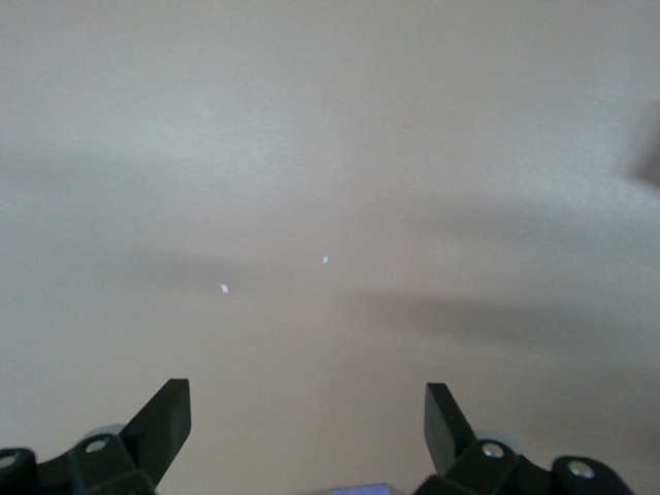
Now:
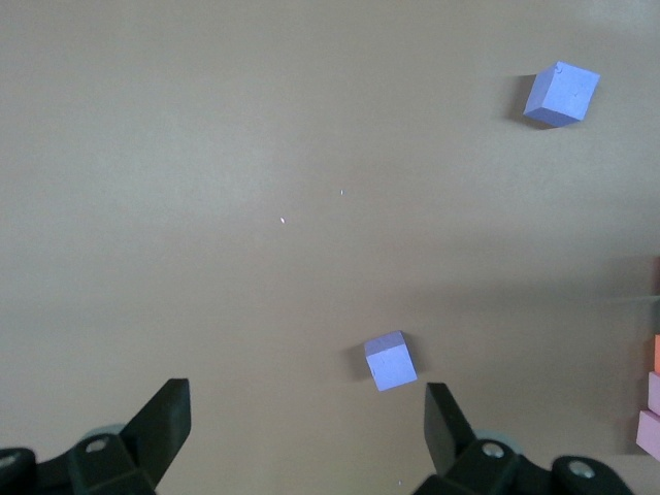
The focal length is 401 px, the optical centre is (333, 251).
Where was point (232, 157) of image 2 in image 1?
[155, 175]
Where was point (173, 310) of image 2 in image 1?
[51, 390]
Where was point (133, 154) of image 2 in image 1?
[3, 146]
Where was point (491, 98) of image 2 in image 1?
[615, 137]
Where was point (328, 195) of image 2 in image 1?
[302, 260]
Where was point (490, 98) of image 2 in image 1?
[614, 137]
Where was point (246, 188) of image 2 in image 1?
[174, 228]
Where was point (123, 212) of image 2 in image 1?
out of view
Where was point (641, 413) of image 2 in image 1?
out of view
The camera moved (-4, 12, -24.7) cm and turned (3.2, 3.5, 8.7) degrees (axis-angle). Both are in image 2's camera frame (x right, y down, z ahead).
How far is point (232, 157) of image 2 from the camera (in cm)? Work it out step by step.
Same point in image 1: (155, 175)
Lens distortion: small
With the camera's turn undone = (155, 175) rotated by (-3.2, -3.5, -8.7) degrees = (118, 226)
Disparity in x = 118 - 232 = -114 px
Pixels from centre = 118 - 333 = -215 px
Depth = (focal length × move right - pixels from centre × move ahead) / disparity = (401 × (-4) - (-215) × (-24.7)) / (-114) = (-1604 - 5310.5) / (-114) = -6914.5 / (-114) = 60.7 cm
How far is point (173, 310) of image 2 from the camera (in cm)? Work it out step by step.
Same point in image 1: (51, 390)
Lens distortion: small
With the camera's turn undone = (51, 390) rotated by (-3.2, -3.5, -8.7) degrees = (33, 469)
Disparity in y = 469 - 310 = 159 px
Pixels from centre = 469 - 251 = 218 px
Depth = (focal length × move down - pixels from centre × move ahead) / disparity = (401 × 12 - 218 × (-24.7)) / 159 = (4812 - (-5384.6)) / 159 = 10196.6 / 159 = 64.1 cm
